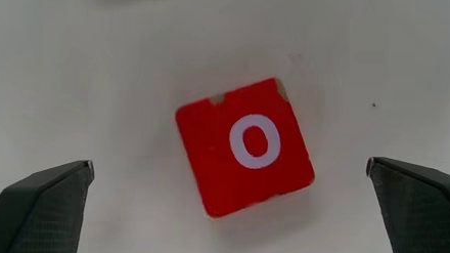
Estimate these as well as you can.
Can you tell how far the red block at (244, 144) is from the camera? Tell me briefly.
111mm.

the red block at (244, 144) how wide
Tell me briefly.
I'd estimate 32mm.

